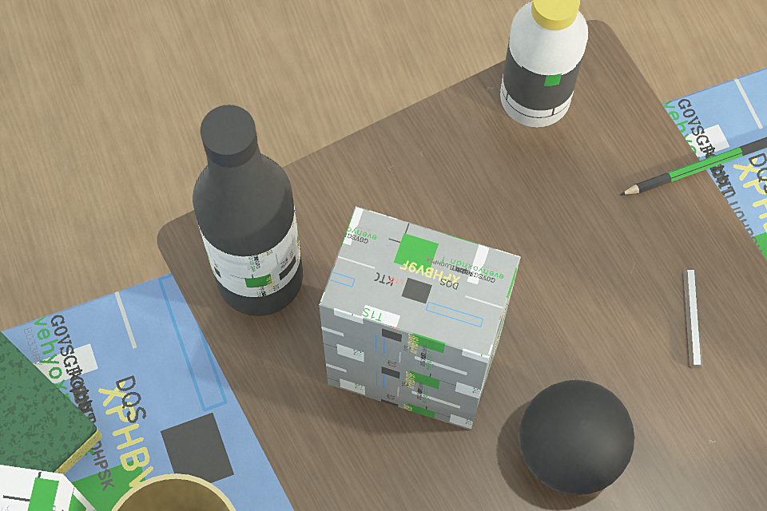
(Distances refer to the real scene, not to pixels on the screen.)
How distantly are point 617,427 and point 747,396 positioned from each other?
0.12 metres

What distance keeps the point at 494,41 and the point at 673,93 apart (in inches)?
10.44

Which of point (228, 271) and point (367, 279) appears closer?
point (367, 279)

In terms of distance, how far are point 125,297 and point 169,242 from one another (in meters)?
0.05

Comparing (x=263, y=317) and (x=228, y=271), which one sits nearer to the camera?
(x=228, y=271)

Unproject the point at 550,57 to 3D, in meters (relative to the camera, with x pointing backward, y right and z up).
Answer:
(-0.968, 0.109, 0.130)

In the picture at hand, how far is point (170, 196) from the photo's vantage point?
6.688 feet

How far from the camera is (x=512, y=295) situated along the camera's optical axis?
1014mm

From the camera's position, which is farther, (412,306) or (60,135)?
(60,135)

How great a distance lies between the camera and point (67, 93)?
209.4cm

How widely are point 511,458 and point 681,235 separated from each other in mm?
201

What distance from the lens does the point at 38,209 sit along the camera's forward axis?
2031 mm

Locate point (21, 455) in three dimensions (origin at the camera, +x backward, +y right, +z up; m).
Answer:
(-0.948, -0.232, -0.128)

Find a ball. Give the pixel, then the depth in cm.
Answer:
[576,437], 90.6 cm

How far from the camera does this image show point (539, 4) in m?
0.94

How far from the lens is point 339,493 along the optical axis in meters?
0.97

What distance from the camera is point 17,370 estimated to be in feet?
3.18

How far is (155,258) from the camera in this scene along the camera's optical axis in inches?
79.00
